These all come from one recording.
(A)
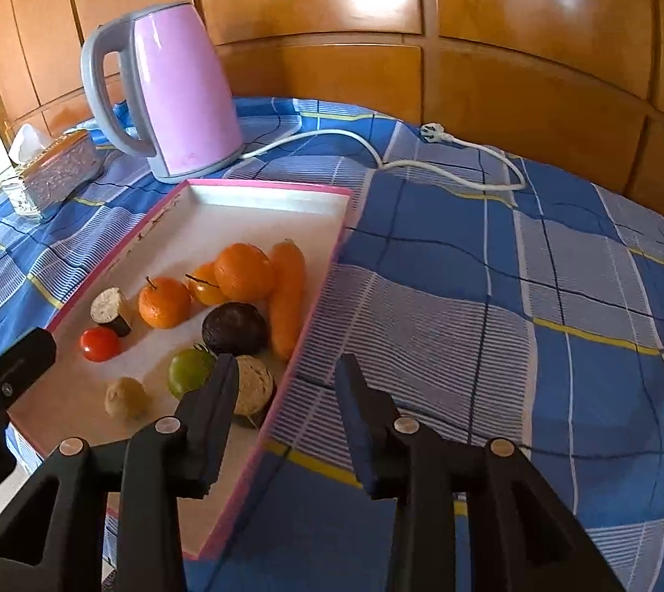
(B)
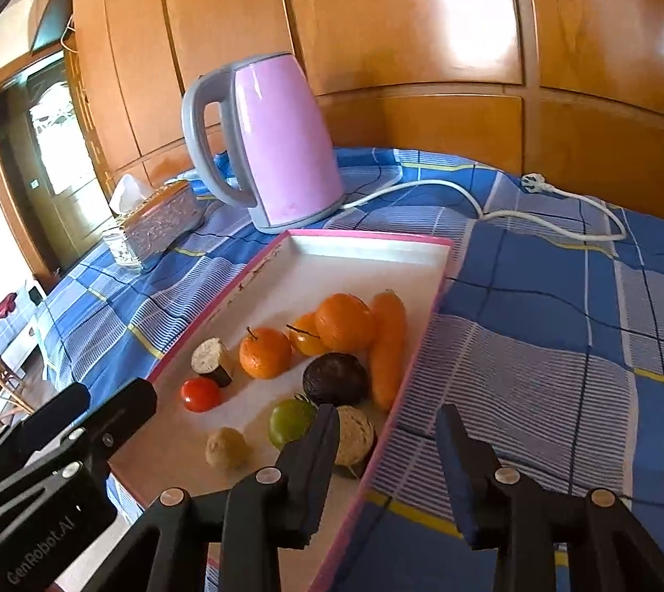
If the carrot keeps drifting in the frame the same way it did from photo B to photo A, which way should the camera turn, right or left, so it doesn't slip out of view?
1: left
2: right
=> 1
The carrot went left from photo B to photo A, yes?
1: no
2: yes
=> 2
